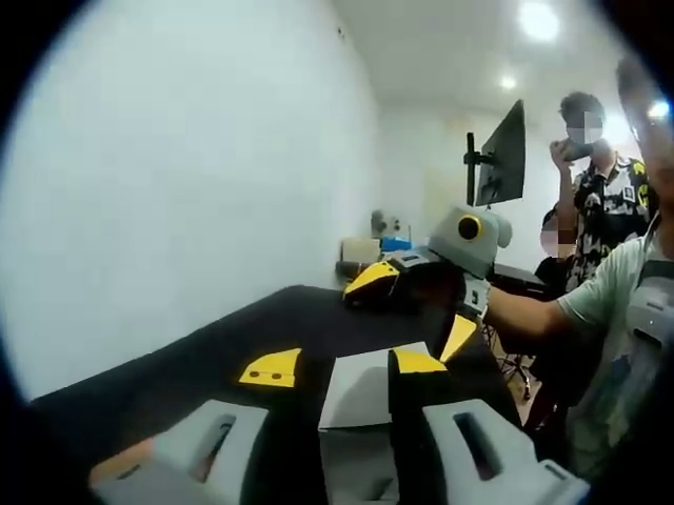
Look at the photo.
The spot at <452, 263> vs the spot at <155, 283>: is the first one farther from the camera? no
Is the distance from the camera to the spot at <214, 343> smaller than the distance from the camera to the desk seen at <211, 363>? no
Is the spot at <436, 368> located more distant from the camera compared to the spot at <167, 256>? no
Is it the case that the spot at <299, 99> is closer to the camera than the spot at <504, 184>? no
